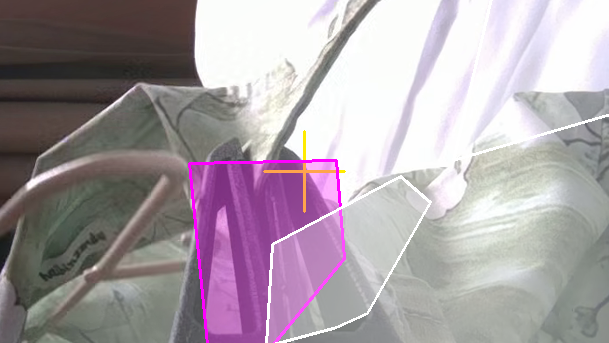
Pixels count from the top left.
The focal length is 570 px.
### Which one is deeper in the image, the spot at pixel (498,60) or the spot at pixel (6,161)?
The spot at pixel (6,161).

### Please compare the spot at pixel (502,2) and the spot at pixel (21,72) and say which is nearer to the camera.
The spot at pixel (502,2).

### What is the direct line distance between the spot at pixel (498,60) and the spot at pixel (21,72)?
Roughly 1288 mm.

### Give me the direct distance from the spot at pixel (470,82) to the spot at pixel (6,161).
Roughly 1258 mm.

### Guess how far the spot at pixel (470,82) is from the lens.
Roughly 311 mm.

